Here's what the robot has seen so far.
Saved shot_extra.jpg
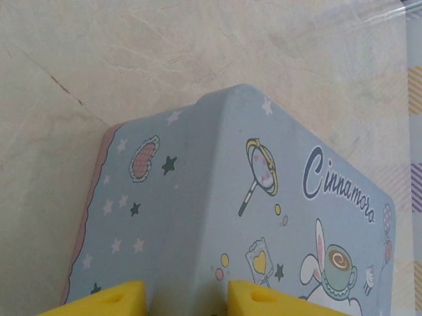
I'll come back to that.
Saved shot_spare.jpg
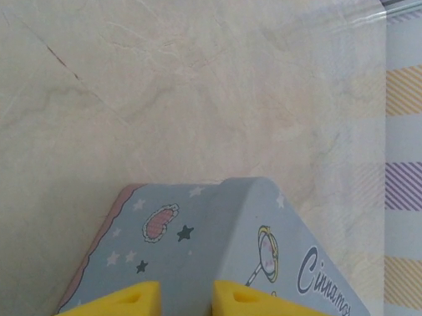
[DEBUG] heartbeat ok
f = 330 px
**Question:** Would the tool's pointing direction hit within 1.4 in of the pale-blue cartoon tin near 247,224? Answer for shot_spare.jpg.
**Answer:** yep

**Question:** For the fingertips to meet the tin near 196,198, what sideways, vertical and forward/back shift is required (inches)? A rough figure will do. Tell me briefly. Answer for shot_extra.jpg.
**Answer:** Estimate: 0 in right, 1 in up and 0 in forward.

